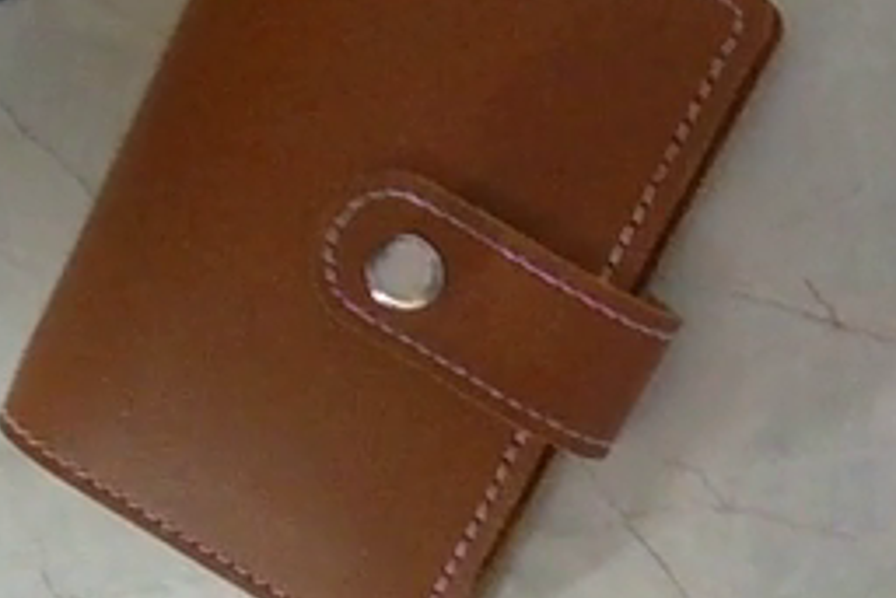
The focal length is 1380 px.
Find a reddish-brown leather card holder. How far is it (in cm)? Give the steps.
Location: (442, 99)
Opposite edges: (138, 116), (655, 363)
Span in the image = sqrt((655 - 138)^2 + (363 - 116)^2) = 573 px
Physical span: about 8.1 cm
Distance from the camera = focal length * physical span / span in the image = 1380 * 8.1 / 573 = 19.5 cm
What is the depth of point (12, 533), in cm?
22.2
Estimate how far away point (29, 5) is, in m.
0.217
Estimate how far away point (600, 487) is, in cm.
19.4
